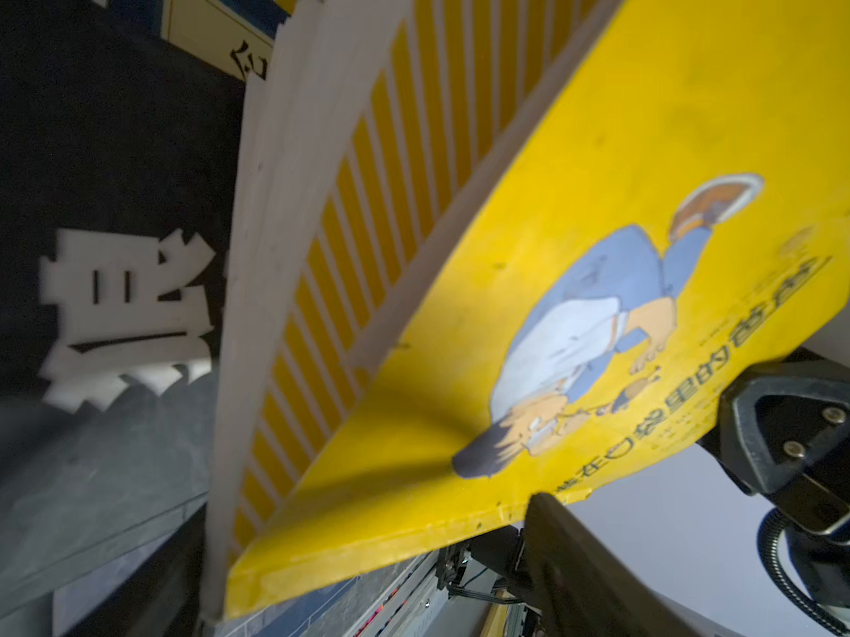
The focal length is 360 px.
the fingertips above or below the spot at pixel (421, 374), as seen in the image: below
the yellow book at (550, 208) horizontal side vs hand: right
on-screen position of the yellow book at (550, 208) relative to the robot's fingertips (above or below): above
